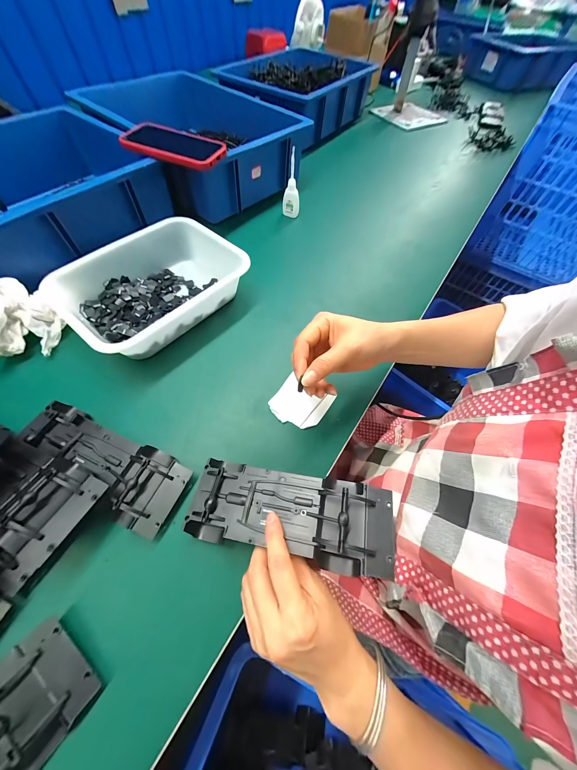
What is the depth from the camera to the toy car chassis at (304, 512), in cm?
24.4
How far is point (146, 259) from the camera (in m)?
0.358
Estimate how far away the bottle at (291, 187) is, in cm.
52.0
